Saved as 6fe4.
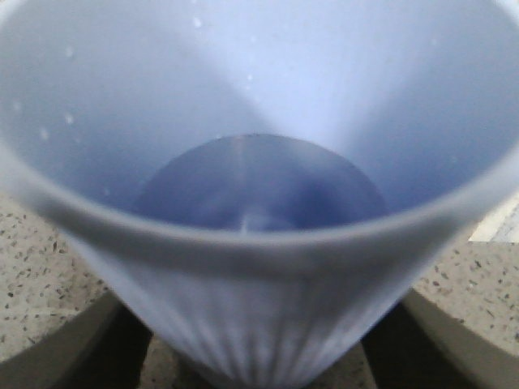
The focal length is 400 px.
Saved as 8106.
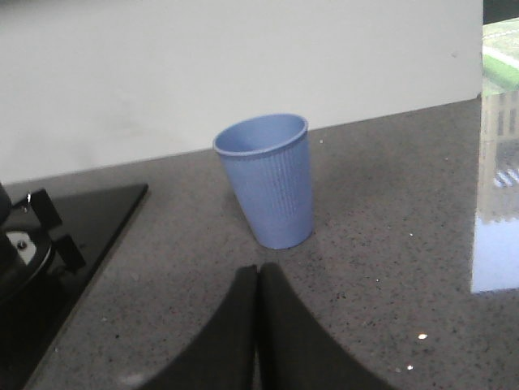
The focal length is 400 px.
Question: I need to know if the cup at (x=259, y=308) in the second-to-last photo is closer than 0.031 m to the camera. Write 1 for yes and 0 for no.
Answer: 0

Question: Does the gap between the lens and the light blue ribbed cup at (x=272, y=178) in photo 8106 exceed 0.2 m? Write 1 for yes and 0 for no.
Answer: 1

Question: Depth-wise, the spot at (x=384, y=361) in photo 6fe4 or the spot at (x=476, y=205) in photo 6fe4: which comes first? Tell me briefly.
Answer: Should be the spot at (x=476, y=205) in photo 6fe4.

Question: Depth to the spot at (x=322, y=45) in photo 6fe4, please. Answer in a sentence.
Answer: It's roughly 0.101 m from the lens.

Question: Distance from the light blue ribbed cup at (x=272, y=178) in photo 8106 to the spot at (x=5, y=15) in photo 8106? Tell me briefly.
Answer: roughly 0.479 m

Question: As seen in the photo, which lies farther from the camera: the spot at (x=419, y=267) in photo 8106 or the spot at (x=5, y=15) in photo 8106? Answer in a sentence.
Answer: The spot at (x=5, y=15) in photo 8106 is the more distant one.

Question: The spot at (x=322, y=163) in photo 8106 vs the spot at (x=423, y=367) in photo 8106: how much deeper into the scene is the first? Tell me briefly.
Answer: Roughly 0.249 m farther from the camera.

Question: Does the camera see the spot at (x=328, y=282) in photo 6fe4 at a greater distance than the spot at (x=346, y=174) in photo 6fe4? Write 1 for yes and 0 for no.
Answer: 0

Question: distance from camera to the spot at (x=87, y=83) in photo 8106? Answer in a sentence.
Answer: It's roughly 0.573 m from the lens.

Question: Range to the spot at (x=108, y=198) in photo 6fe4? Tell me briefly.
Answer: Roughly 0.094 m from the viewpoint.

